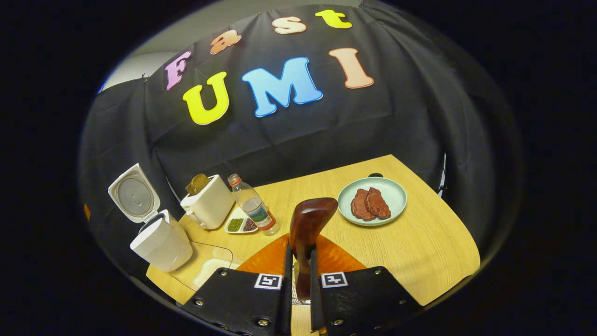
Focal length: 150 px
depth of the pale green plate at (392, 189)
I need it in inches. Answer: Looks like 15.7 inches.
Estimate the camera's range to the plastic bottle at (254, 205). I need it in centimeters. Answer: About 36.6 centimeters.
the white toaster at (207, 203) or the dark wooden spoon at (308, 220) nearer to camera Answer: The dark wooden spoon is nearer the lens.
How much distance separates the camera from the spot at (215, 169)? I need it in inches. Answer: I'd estimate 33.5 inches.
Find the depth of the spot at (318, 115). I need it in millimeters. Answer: It's about 692 millimeters away.
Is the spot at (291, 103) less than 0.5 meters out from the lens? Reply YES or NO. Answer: NO
